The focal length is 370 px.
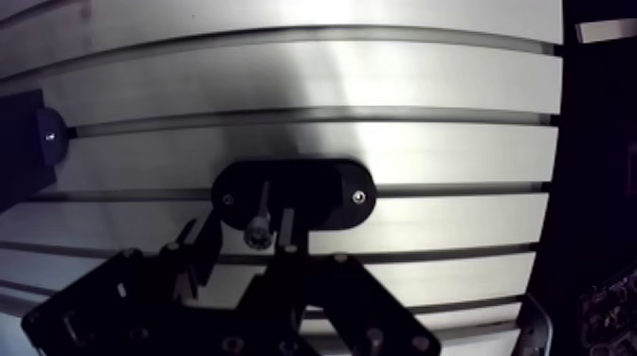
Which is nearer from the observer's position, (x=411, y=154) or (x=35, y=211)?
(x=411, y=154)

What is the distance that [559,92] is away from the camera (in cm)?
20.5

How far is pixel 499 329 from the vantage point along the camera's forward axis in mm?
266

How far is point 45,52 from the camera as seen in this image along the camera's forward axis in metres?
0.201

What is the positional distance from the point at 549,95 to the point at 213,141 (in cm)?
22.9

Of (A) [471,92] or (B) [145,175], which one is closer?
(A) [471,92]

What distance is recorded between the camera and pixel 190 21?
197 mm

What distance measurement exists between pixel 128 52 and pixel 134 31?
0.017 metres

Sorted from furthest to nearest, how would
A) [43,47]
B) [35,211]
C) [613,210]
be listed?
[613,210]
[35,211]
[43,47]

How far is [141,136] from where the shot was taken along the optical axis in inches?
8.77

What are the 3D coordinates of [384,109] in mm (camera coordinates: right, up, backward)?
(43, 49, -221)

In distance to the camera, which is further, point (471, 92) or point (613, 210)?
point (613, 210)

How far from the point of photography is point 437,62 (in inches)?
8.02

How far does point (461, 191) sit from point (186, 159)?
0.187 metres

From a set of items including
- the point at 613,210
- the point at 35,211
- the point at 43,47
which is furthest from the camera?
the point at 613,210

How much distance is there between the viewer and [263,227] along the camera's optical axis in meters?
0.186

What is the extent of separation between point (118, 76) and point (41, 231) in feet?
0.535

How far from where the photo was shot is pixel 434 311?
269 millimetres

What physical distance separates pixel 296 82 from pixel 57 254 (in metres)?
0.255

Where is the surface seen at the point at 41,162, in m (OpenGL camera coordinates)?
(-0.204, 0.019, -0.214)

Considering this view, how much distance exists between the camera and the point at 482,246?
0.246m

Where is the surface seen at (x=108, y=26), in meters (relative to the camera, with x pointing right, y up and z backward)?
(-0.138, 0.108, -0.197)

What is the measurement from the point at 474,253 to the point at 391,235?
0.233 ft
